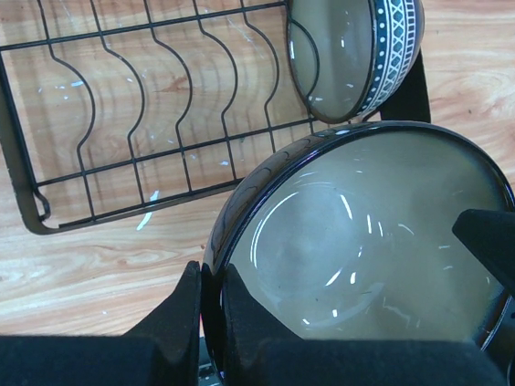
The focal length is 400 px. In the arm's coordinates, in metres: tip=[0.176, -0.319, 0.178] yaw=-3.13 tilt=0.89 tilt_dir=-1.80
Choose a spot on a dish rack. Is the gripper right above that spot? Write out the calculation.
Dish rack: at (114, 157)
Spot straight below the gripper: (154, 241)
Error right in the picture ≈ -0.032 m
Error up in the picture ≈ 0.064 m
Picture right, in the arm's axes = (cos(yaw), sin(yaw)) = (cos(-3.13), sin(-3.13)) = (-1.000, -0.012)
Picture up, in the arm's axes = (-sin(yaw), cos(yaw)) = (0.012, -1.000)
Move = error right * picture right + error up * picture up = -0.032 * (-1.000, -0.012) + 0.064 * (0.012, -1.000) = (0.033, -0.064) m
New position = tip + move = (0.176, -0.319) + (0.033, -0.064) = (0.209, -0.383) m
Length of the move = sqrt(0.033^2 + (-0.064)^2) = 0.072 m
Lined up (within 0.02 m)? 0.072 >= 0.02, so no
